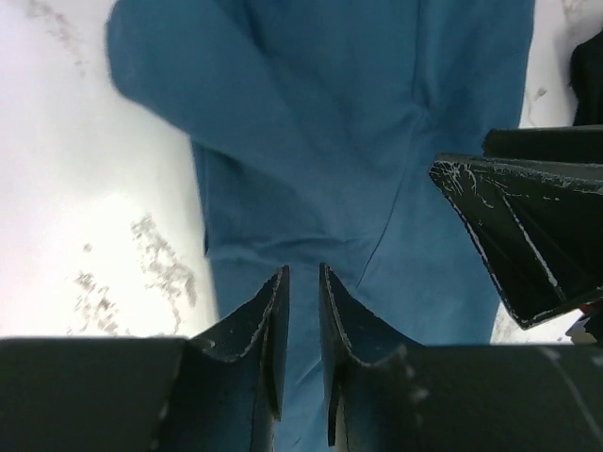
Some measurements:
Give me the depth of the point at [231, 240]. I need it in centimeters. 21.7
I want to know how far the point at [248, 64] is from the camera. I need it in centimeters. 18.7
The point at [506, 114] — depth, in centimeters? 23.8
